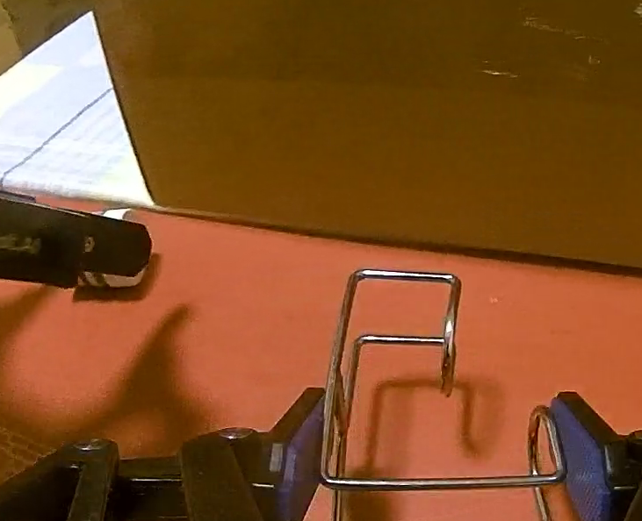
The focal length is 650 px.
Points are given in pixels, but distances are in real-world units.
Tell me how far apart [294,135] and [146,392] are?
0.106m

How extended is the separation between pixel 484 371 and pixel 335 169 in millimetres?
93

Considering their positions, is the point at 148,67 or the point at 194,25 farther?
the point at 148,67

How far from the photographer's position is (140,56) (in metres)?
0.244

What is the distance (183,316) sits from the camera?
24.6cm

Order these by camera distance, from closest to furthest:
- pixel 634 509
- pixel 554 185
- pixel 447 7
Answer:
pixel 634 509
pixel 447 7
pixel 554 185

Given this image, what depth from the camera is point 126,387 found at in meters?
0.223

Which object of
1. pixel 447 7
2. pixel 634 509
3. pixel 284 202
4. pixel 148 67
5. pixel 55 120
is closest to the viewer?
pixel 634 509

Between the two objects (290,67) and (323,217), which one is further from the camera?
(323,217)

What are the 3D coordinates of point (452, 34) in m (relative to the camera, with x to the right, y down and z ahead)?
(0.038, -0.069, 0.188)

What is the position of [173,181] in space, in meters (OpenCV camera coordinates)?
(-0.066, -0.034, 0.285)

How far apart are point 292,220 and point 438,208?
0.064m

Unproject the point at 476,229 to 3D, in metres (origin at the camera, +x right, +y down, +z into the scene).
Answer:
(0.057, -0.011, 0.238)

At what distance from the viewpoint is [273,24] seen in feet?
0.692

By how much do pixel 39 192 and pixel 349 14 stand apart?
217 mm

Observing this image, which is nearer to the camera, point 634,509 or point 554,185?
point 634,509

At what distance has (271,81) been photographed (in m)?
0.227

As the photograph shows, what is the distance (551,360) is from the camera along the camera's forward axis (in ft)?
0.663

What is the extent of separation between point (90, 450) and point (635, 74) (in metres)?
0.172

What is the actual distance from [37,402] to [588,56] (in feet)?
0.719

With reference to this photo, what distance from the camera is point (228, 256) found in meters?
0.269

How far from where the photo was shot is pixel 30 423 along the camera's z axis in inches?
8.46

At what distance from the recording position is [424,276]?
0.223 metres
